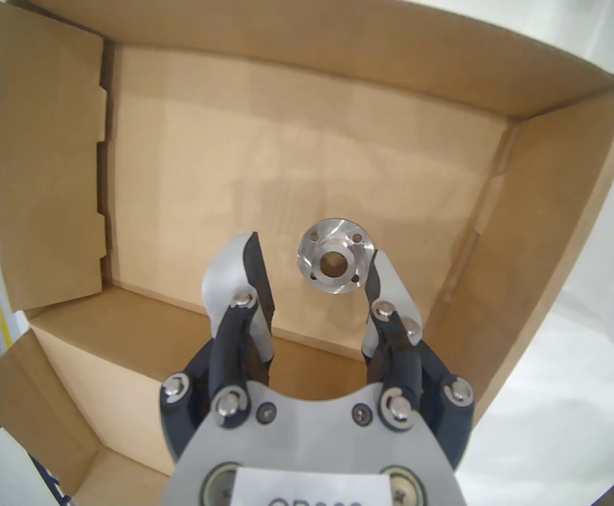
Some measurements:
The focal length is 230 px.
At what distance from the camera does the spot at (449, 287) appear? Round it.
That's 17cm.

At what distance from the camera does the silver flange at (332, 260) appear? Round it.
That's 16cm.

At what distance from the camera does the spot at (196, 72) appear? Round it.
That's 15cm.

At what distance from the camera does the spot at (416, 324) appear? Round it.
That's 9cm.

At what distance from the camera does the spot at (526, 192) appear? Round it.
That's 12cm.

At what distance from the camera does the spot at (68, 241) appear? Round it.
That's 17cm.

